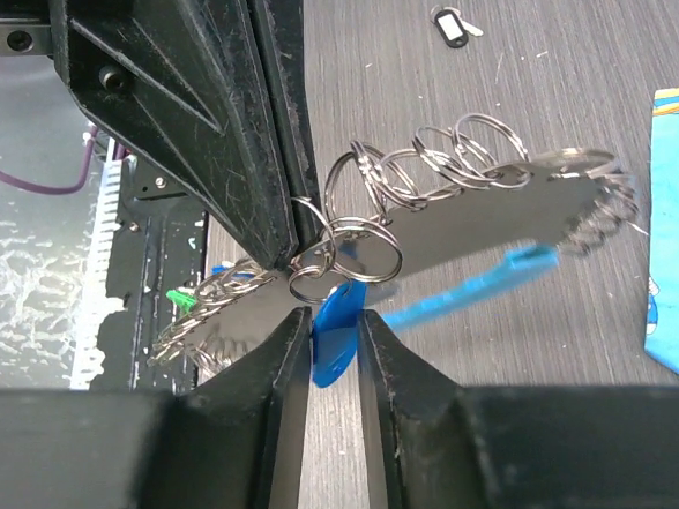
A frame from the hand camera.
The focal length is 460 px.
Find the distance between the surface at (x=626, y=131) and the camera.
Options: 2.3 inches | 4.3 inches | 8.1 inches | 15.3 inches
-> 15.3 inches
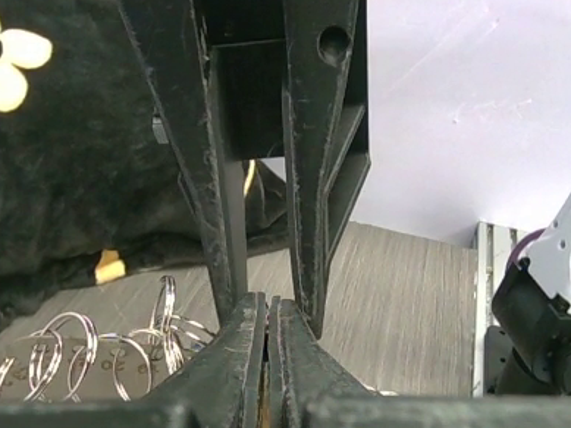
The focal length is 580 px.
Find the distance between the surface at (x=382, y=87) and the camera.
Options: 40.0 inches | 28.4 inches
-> 28.4 inches
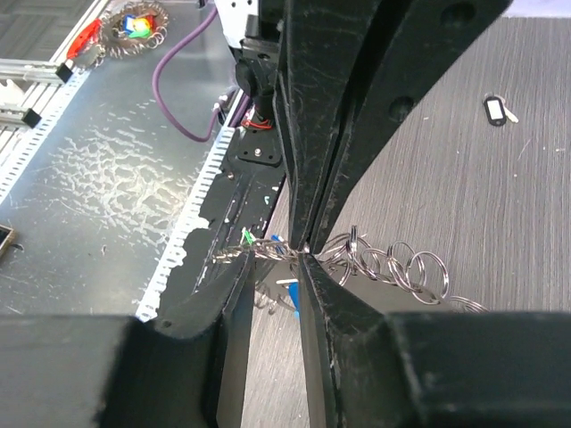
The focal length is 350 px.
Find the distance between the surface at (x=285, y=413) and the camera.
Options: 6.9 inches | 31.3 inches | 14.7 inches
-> 14.7 inches
